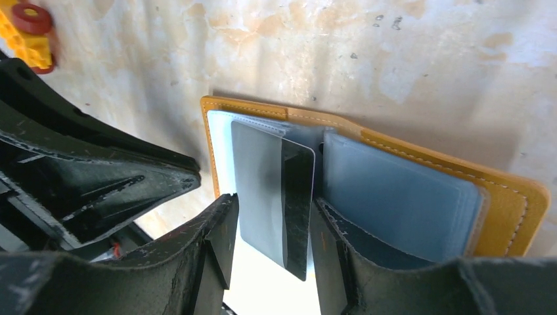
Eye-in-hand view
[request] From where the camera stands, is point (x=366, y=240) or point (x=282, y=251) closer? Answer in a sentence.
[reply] That would be point (x=366, y=240).
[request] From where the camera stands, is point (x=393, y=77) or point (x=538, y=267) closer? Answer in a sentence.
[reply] That would be point (x=538, y=267).
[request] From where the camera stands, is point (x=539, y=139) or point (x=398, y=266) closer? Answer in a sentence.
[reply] That would be point (x=398, y=266).
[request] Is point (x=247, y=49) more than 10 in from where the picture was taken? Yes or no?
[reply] No
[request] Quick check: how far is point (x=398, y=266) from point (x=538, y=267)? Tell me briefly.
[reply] Approximately 1.2 in.
